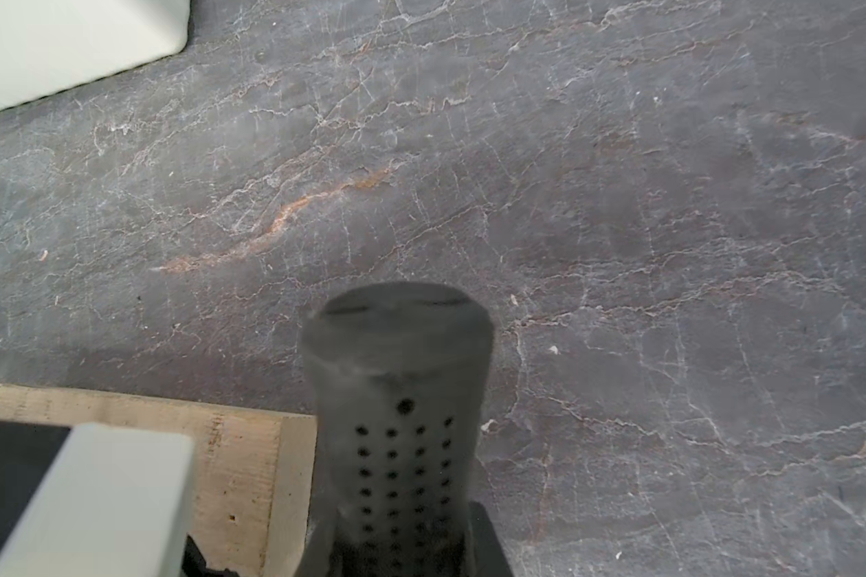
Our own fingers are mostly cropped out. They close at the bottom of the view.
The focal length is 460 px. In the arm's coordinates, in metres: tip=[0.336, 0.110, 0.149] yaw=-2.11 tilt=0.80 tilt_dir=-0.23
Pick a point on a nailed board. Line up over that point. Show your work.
Nailed board: at (257, 446)
Going straight down, the gripper lands at: (415, 559)
Error right in the picture ≈ -0.103 m
Error up in the picture ≈ 0.019 m
Picture right, in the arm's axes = (cos(yaw), sin(yaw)) = (cos(-2.11), sin(-2.11)) = (-0.513, -0.858)
Picture up, in the arm's axes = (-sin(yaw), cos(yaw)) = (0.858, -0.513)
Move = error right × picture right + error up × picture up = -0.103 × (-0.513, -0.858) + 0.019 × (0.858, -0.513) = (0.069, 0.079) m
New position = tip + move = (0.336, 0.110) + (0.069, 0.079) = (0.405, 0.189) m
Length of the move = √(0.069² + 0.079²) = 0.105 m
Lined up to begin with (within 0.02 m)? 0.105 ≥ 0.02, so no
